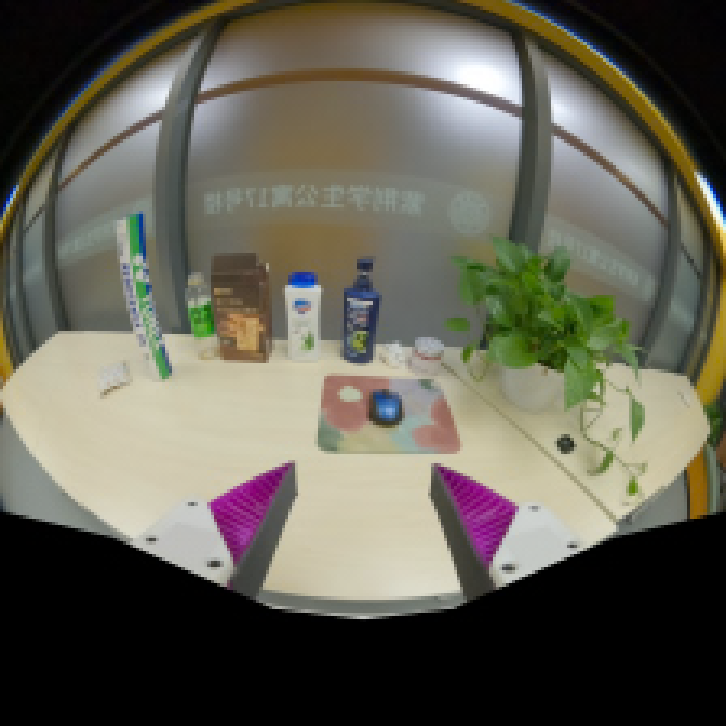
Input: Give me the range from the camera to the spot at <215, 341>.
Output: I'd say 24.6 inches.
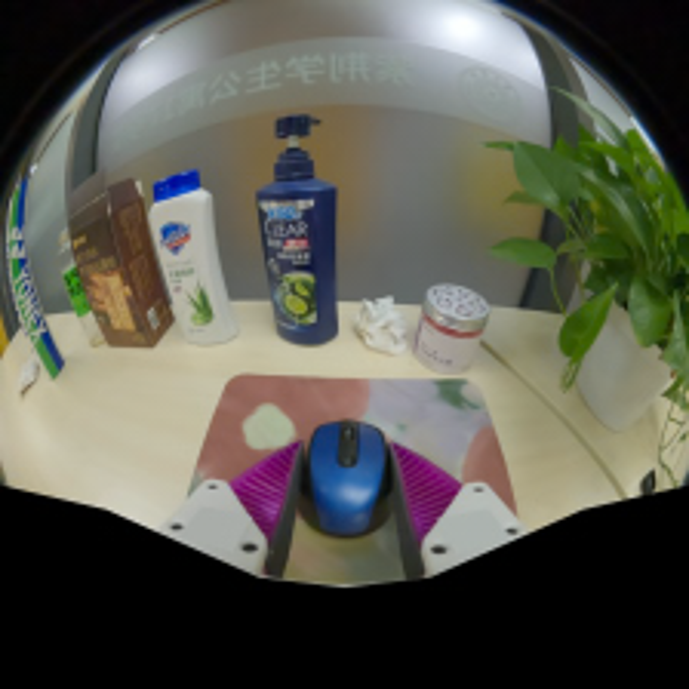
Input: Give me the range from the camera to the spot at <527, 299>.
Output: I'd say 17.9 inches.
